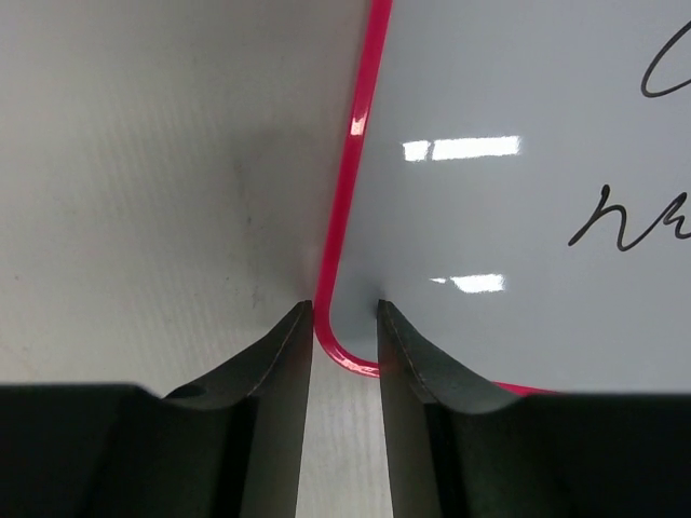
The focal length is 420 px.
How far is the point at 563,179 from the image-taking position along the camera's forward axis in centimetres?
14.3

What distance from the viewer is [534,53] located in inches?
5.11

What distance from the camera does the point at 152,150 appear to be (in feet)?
0.454

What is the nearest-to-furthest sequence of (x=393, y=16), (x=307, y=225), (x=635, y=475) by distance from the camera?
(x=635, y=475)
(x=393, y=16)
(x=307, y=225)

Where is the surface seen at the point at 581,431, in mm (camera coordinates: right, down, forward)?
(18, 13, 32)

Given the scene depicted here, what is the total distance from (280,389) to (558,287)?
12.0cm

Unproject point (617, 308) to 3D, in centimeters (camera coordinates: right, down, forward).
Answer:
(10.4, 1.7, 16.0)

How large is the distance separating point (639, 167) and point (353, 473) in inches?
6.48

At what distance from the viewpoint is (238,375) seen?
0.275 ft

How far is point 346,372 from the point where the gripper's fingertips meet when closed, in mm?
32

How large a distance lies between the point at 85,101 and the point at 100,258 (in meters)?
0.053

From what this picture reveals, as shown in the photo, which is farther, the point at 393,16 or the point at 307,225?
the point at 307,225

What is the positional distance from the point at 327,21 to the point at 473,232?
3.28 inches

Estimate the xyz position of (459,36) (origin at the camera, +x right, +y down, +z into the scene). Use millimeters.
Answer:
(34, -70, 128)

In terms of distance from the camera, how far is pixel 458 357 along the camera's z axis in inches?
6.54

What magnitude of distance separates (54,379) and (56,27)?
5.08 inches

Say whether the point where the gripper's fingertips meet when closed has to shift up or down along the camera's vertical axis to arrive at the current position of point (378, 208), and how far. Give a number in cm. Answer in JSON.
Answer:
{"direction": "up", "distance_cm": 3.7}

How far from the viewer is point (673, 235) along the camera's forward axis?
15.0 centimetres

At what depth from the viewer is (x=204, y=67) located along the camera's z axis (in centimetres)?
13.0

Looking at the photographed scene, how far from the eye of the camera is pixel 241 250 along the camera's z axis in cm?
15.0

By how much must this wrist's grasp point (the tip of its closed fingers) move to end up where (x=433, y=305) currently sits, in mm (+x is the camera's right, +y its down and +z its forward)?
(34, -2, 9)

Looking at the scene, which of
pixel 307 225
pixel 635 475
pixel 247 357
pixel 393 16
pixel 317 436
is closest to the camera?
pixel 635 475

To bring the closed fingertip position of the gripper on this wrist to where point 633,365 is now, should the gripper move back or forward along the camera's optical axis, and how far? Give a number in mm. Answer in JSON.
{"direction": "forward", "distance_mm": 19}

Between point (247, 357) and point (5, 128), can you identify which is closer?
point (247, 357)

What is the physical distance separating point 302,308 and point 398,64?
8.3 centimetres

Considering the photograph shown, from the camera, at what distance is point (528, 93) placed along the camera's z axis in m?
0.134

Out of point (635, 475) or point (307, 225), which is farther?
point (307, 225)
